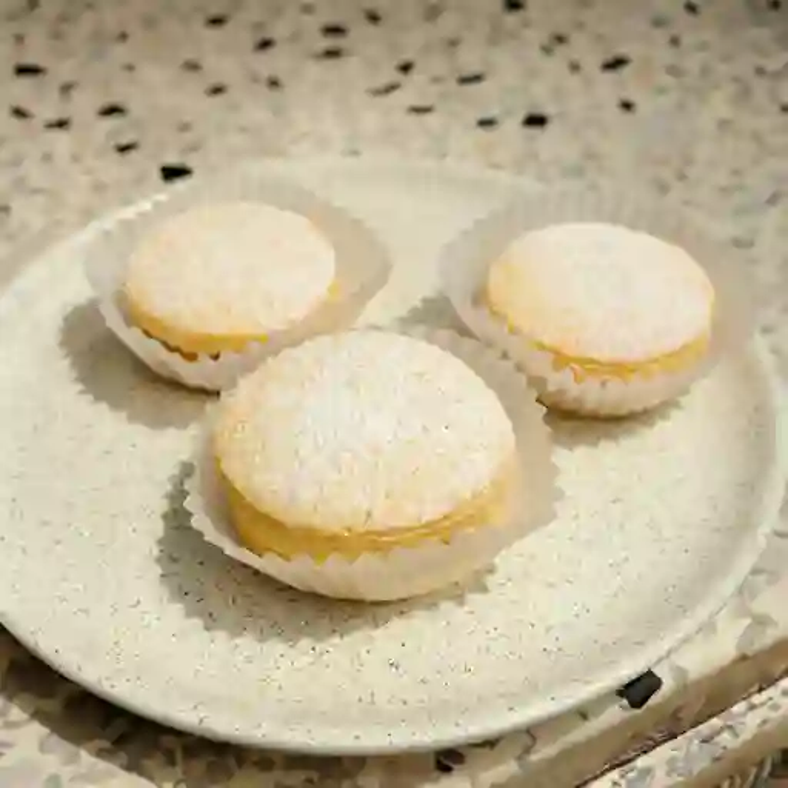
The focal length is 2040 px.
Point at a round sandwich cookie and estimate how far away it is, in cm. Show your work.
Pixel: (373, 465)
Edges: (207, 456), (548, 474)
Apparent size = sqrt((548 - 207)^2 + (474 - 456)^2) = 341 px
Physical size ≈ 6.8 cm
Depth = focal length * physical size / apparent size = 2040 * 6.8 / 341 = 40.7 cm
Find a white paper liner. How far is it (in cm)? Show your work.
Pixel: (428, 553)
Edges: (243, 562), (551, 451)
Apparent size = sqrt((551 - 243)^2 + (562 - 451)^2) = 327 px
Physical size ≈ 6.6 cm
Depth = focal length * physical size / apparent size = 2040 * 6.6 / 327 = 41.2 cm
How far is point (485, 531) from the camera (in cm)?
40.5
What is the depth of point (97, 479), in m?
0.437
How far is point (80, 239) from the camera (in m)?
0.492
